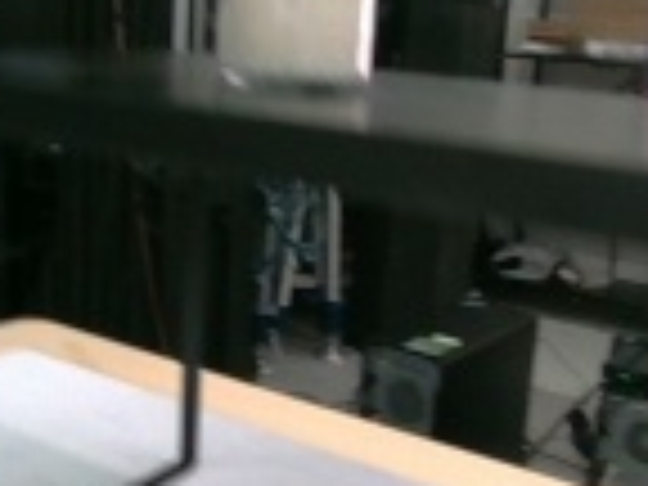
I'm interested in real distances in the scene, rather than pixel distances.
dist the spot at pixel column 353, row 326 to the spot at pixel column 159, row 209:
78cm
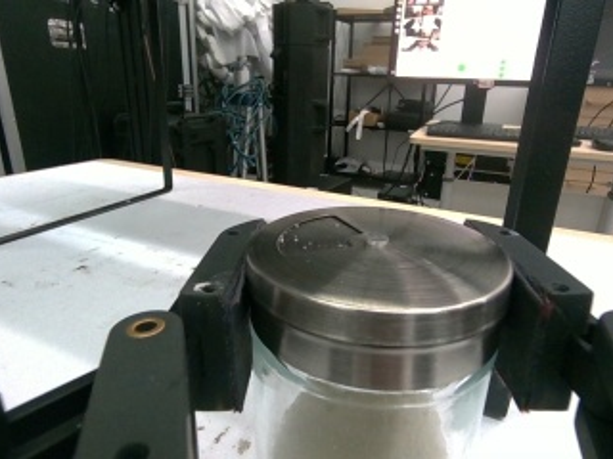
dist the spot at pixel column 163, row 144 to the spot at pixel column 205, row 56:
234cm
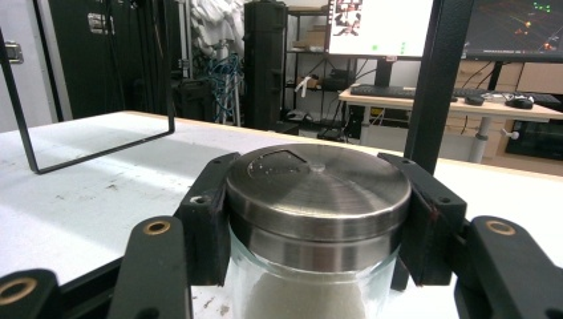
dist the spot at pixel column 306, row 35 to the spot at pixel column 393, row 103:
217cm
